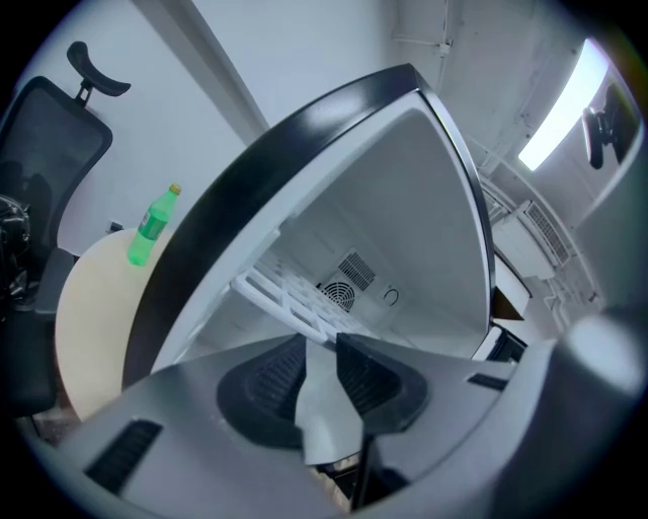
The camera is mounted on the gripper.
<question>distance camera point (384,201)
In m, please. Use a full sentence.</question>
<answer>Looking through the camera, point (384,201) is about 0.174 metres away.</answer>
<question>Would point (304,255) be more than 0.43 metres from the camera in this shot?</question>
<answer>no</answer>
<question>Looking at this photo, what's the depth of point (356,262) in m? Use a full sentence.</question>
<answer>The range from the camera to point (356,262) is 0.299 metres.</answer>
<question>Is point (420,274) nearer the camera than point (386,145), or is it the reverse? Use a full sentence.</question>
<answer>Comparing point (420,274) with point (386,145), the nearer to the camera is point (386,145).</answer>
